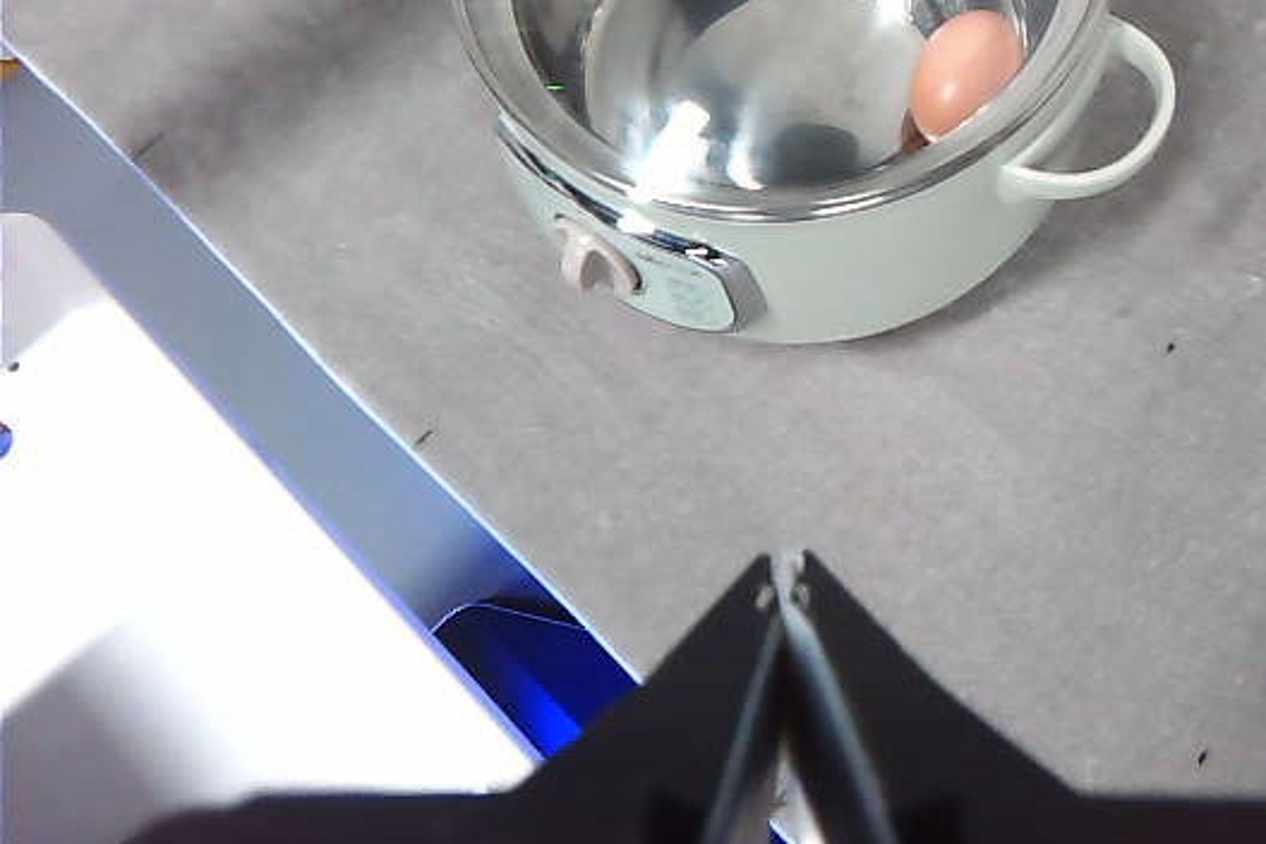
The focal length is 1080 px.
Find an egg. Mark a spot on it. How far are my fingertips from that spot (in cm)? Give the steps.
Where the fingertips would meet: at (785, 581), depth: about 13.4 cm
Egg: at (967, 63), depth: about 43.4 cm
Forward = object depth - fingertip depth = 43.4 - 13.4 = 30.0 cm
Right of the fingertips: about 7.3 cm
Down from the fingertips: about -15.0 cm
Distance = sqrt(forward^2 + right^2 + down^2) = sqrt(30.0^2 + 7.3^2 + (-15.0)^2) = 34.3 cm
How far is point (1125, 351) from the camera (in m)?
0.471
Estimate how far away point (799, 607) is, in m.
0.113
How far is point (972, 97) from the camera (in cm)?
42.6
